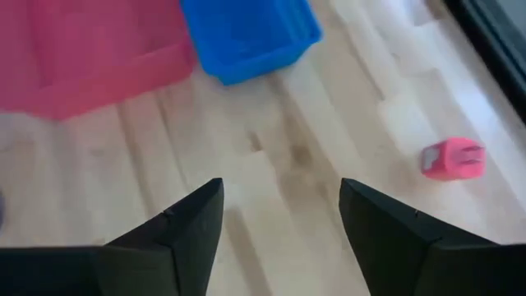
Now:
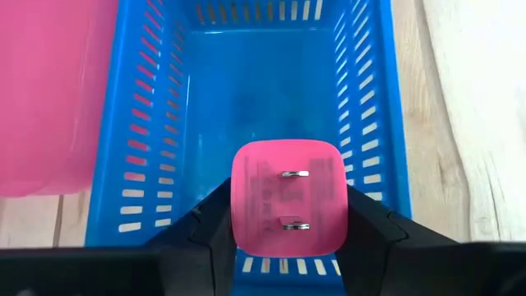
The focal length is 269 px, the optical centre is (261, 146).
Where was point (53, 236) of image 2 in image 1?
[158, 112]
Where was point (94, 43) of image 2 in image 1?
[137, 18]
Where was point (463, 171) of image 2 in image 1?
[340, 20]
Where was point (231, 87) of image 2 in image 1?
[222, 17]
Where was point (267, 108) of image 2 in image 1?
[244, 21]
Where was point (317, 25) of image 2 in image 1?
out of view
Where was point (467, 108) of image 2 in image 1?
out of view
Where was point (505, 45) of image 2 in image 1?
out of view
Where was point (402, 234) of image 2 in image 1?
on the gripper
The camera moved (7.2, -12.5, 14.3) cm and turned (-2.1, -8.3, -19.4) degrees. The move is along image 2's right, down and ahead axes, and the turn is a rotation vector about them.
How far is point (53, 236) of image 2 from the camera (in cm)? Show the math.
Match in image 1: (158, 112)
Lens distortion: small
Without the rotation = (158, 112) rotated by (2.1, 8.3, 19.4) degrees = (217, 79)
Shift in x = 217 - 53 = 164 px
Pixels from centre = 217 - 261 = -44 px
Depth = (focal length · move right - pixels from centre · move ahead) / shift = (269 · 7.2 - (-44) · 14.3) / 164 = (1936.8 - (-629.2)) / 164 = 2566 / 164 = 15.6 cm
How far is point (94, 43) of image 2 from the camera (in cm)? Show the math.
Match in image 1: (137, 18)
Lens distortion: small
Without the rotation = (137, 18) rotated by (2.1, 8.3, 19.4) degrees = (228, -15)
Shift in x = 228 - 94 = 134 px
Pixels from centre = 228 - 261 = -33 px
Depth = (focal length · move right - pixels from centre · move ahead) / shift = (269 · 7.2 - (-33) · 14.3) / 134 = (1936.8 - (-471.9)) / 134 = 2408.7 / 134 = 18.0 cm
